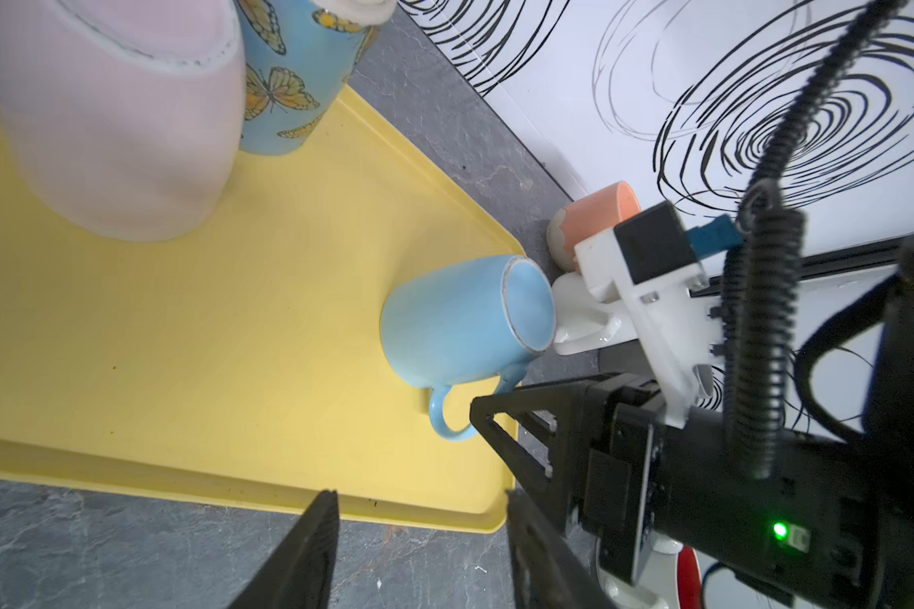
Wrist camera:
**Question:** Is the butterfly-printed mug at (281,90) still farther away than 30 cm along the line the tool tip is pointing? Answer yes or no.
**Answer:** no

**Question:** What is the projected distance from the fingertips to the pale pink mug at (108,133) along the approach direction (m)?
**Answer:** about 0.062 m

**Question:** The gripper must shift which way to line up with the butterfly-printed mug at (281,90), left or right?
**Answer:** left

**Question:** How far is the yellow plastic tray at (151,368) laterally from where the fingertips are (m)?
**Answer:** 0.129 m to the left

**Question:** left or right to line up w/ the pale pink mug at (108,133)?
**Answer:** left

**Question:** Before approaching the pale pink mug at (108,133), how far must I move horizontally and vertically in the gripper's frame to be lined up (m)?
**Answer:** 0.100 m to the left; 0.086 m up

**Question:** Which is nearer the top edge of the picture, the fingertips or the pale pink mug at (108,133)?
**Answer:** the pale pink mug at (108,133)

